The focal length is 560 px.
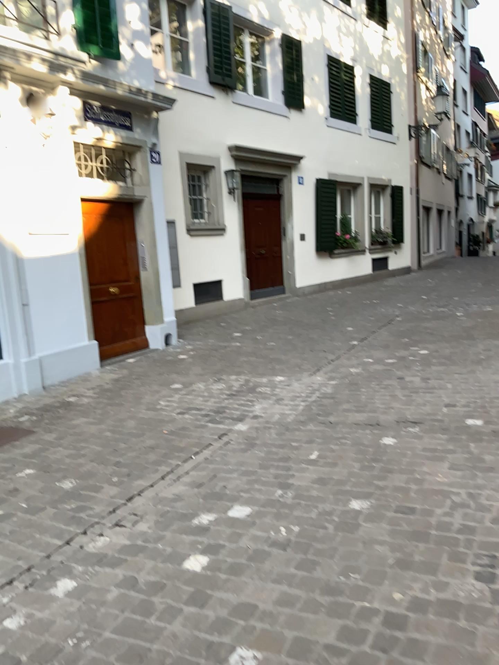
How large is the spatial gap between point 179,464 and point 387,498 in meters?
1.27

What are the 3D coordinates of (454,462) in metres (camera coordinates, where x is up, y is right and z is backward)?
(-0.73, 1.10, -2.94)

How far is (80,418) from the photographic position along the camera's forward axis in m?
4.27

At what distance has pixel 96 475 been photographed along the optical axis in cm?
323

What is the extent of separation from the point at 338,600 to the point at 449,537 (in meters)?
0.59

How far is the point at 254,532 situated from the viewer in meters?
2.46

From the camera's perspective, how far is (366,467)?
118 inches

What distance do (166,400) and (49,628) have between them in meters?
2.70

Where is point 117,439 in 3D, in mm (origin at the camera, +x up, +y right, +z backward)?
(-780, -900, -3803)

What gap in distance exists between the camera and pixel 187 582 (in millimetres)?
2135

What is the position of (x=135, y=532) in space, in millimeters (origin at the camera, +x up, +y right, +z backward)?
(-956, -522, -2557)

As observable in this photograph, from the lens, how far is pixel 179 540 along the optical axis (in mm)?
2453

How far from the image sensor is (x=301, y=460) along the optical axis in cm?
321

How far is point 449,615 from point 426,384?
9.27 feet

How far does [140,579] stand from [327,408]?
2237 millimetres

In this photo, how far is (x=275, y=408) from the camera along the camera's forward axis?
4.25 m

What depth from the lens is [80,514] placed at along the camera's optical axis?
2781 mm
